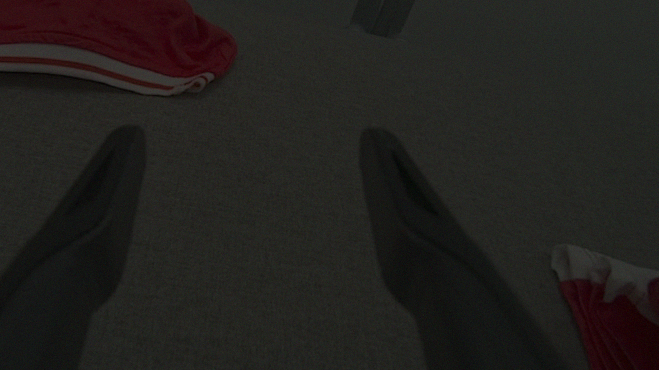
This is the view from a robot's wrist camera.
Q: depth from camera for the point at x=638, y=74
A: About 85.0 centimetres.
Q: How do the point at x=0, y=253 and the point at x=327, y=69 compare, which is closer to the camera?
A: The point at x=0, y=253 is nearer.
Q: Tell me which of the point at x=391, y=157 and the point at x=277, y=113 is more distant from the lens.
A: Farther: the point at x=277, y=113
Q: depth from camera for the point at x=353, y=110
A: Somewhere near 33.1 centimetres.
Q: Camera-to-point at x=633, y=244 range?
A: It's about 31.8 centimetres away.
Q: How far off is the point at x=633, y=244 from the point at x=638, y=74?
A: Roughly 63.9 centimetres.
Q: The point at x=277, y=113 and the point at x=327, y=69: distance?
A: It's about 7.8 centimetres.
